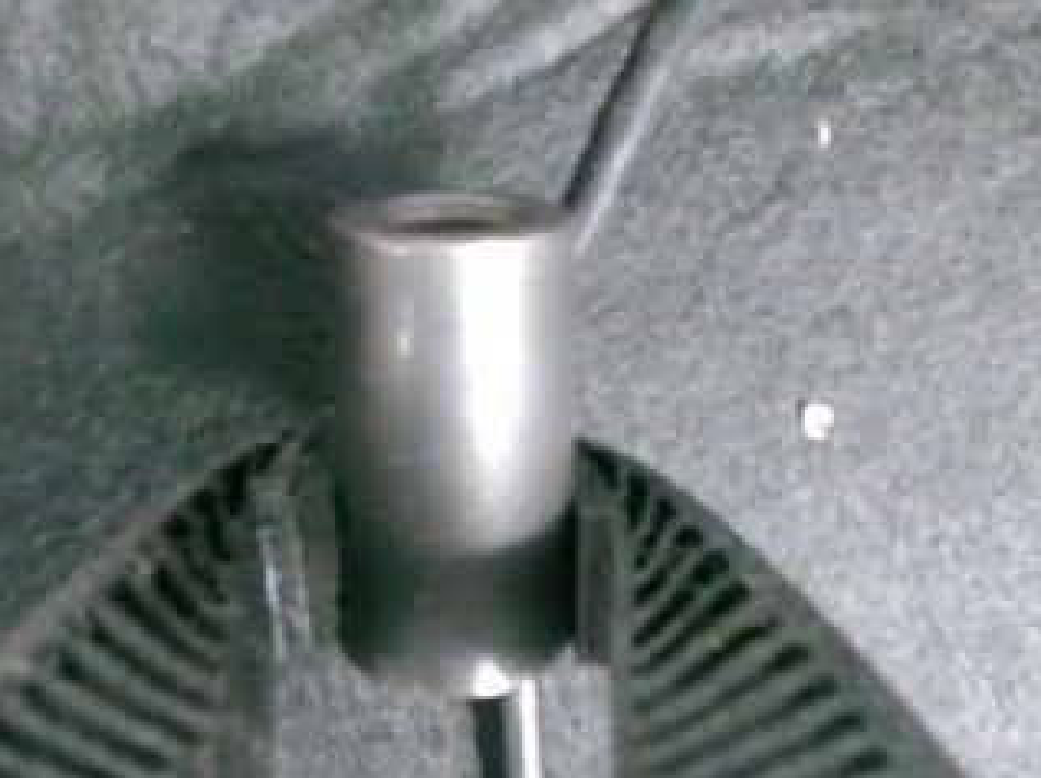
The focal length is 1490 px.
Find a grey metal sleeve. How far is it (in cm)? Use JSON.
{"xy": [451, 382], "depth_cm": 11.2}
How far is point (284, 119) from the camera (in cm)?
14.5
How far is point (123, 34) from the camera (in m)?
0.144
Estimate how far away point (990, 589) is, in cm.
15.1
